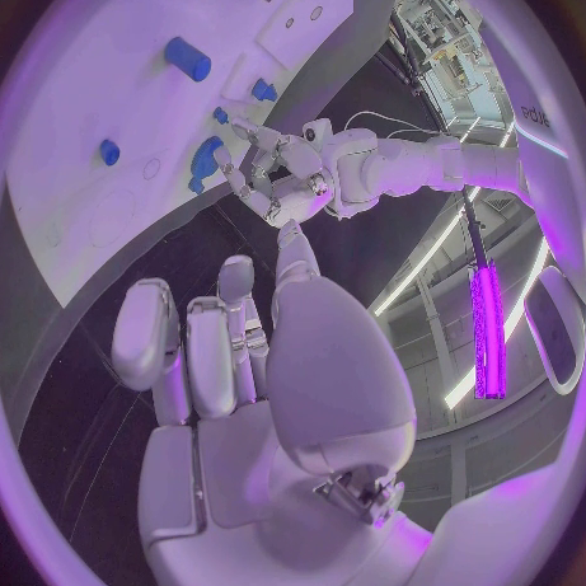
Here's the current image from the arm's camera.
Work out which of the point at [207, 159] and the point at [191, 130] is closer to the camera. The point at [191, 130].
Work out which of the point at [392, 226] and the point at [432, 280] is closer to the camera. The point at [392, 226].
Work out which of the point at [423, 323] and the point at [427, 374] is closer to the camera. The point at [427, 374].
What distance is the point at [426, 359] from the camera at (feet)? That's 6.4 feet.
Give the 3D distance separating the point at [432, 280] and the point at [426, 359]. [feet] I'd say 3.4 feet.
